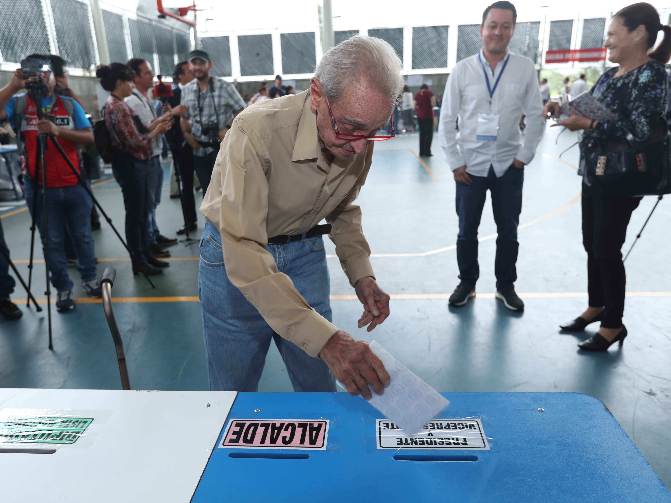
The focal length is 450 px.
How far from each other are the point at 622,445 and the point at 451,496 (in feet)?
1.30

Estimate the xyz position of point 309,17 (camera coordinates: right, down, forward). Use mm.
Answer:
(-1168, -10543, 20365)

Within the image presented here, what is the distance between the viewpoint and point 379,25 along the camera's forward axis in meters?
20.4

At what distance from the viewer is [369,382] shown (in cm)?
99

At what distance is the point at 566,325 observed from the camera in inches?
119

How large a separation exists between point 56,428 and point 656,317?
3.53m

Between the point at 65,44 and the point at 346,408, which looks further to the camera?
the point at 65,44

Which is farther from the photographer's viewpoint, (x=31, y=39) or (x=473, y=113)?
(x=31, y=39)

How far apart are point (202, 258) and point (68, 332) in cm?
228

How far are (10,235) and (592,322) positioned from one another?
613 cm

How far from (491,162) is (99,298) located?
3231mm

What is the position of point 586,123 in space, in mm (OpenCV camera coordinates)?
(1409, -721, 2562)

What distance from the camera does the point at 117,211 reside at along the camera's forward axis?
21.5ft

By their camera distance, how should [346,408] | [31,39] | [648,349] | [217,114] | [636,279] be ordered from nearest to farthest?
1. [346,408]
2. [648,349]
3. [636,279]
4. [217,114]
5. [31,39]

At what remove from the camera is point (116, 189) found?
26.8 ft

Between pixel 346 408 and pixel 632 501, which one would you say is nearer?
pixel 632 501

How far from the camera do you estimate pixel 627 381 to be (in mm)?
2454

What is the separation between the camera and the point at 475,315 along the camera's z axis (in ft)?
10.7

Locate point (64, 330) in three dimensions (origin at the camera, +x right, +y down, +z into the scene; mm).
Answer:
(-1919, 558, 3191)

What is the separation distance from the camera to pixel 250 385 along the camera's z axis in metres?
1.60

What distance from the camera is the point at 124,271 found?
14.1 ft

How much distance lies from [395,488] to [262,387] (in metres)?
1.77

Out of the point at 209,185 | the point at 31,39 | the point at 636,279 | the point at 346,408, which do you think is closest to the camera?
the point at 346,408
